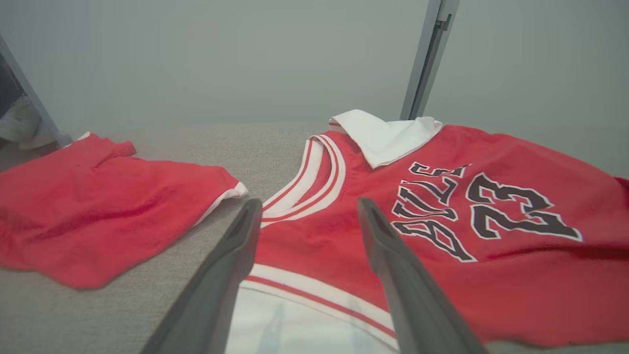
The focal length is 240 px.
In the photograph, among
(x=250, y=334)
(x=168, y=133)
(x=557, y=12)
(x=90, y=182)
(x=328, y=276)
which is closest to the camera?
(x=250, y=334)

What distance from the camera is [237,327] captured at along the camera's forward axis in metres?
0.153

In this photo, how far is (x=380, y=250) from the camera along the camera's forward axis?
0.079 metres

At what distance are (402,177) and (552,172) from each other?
0.162 m

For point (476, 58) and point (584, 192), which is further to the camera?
point (476, 58)

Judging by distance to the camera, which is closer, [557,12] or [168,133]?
[168,133]

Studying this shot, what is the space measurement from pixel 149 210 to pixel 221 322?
176 millimetres

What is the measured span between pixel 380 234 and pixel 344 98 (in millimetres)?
614

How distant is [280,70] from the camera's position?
1.890 feet

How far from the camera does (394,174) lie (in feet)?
0.842

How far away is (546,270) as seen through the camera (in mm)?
170

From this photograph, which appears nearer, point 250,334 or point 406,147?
point 250,334

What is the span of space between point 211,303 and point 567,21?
925 mm

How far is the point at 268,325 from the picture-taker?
6.11 inches

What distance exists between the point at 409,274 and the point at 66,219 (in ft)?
0.810

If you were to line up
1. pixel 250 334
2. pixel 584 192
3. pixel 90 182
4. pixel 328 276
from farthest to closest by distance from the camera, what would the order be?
pixel 584 192 → pixel 90 182 → pixel 328 276 → pixel 250 334

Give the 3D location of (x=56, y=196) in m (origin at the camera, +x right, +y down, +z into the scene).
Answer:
(-0.216, 0.007, 0.191)

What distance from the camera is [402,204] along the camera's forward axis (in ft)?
0.710

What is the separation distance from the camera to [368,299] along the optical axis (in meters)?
0.160

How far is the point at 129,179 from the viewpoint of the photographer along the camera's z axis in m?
0.204

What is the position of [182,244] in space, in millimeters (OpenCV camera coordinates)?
(-110, 46, 197)

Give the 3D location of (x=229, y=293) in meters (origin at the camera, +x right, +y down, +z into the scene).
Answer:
(-0.025, 0.030, 0.069)

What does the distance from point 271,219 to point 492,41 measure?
72.0cm
